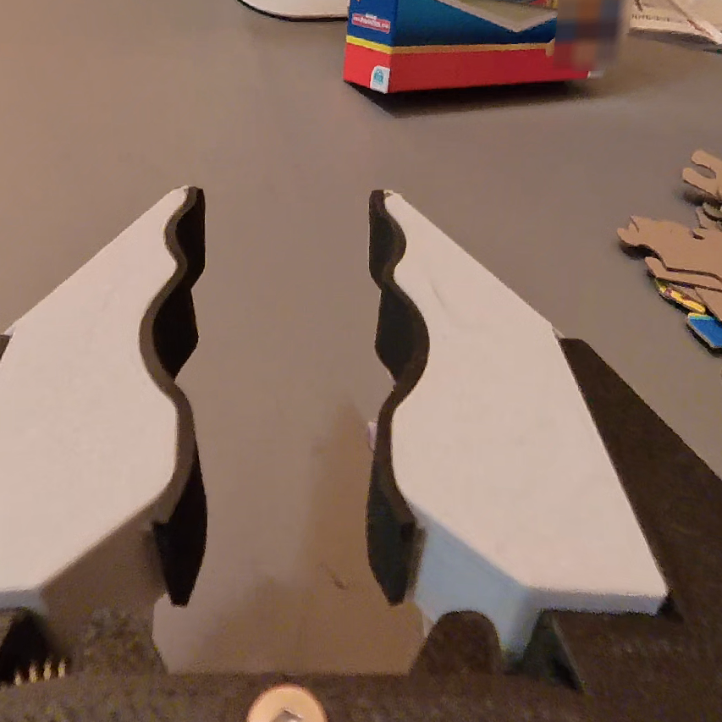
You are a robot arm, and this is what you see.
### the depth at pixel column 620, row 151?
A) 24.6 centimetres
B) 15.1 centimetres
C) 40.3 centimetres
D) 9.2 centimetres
C

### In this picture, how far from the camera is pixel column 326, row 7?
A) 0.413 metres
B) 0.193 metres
A

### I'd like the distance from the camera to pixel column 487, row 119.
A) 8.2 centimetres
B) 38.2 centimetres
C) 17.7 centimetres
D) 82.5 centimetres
B

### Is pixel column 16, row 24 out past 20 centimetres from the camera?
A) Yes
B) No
A

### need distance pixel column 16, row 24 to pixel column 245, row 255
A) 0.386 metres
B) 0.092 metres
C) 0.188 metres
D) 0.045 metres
C

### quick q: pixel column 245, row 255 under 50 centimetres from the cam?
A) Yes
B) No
A

